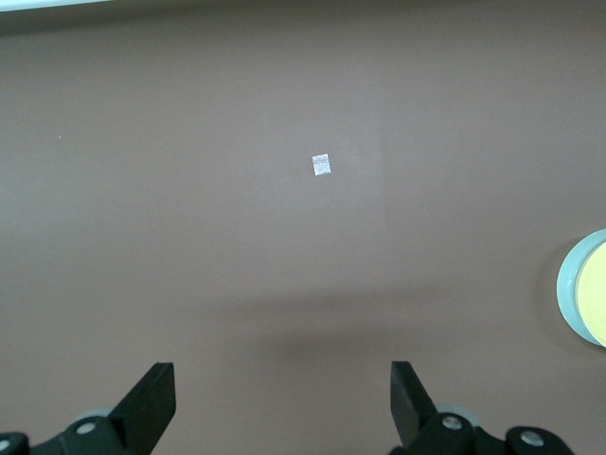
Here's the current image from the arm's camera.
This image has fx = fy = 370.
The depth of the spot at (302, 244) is 56.5 cm.
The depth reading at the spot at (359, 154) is 55.5 cm.
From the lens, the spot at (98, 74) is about 57.4 cm away.
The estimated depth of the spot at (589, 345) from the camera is 54.7 cm.
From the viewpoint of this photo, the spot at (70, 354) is 59.7 cm away.
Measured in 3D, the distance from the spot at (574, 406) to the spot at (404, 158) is 45.3 cm.
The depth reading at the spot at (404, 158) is 55.1 cm.
